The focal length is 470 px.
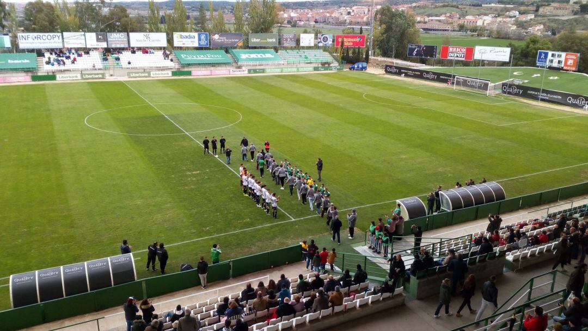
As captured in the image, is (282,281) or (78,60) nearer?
(282,281)

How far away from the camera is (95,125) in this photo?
39062mm

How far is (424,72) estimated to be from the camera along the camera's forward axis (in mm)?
68375

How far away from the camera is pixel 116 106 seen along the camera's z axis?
46500mm

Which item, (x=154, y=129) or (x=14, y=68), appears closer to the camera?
(x=154, y=129)

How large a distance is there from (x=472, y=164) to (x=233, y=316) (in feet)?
75.8

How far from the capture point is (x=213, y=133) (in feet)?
121

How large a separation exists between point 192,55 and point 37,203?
59.4 meters

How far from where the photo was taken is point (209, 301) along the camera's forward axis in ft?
48.6

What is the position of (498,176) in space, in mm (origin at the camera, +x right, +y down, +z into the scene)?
(12637, 673, 28812)

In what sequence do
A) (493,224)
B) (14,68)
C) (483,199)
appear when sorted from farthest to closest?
1. (14,68)
2. (483,199)
3. (493,224)

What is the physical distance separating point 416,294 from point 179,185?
16.1 metres

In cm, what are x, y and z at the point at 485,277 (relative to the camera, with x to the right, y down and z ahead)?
(648, 380, 1578)

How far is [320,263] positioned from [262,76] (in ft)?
186

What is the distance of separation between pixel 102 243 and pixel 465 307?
14717mm

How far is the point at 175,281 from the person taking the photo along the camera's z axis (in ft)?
54.1

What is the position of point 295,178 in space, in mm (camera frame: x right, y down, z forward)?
(74, 679, 25266)

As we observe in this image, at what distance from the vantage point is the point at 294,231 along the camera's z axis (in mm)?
21578

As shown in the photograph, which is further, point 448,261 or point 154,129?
point 154,129

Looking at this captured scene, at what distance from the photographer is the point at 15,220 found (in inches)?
865

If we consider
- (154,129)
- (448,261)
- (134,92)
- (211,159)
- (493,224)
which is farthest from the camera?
(134,92)

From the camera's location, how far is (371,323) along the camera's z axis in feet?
44.5

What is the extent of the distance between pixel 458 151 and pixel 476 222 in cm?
1216
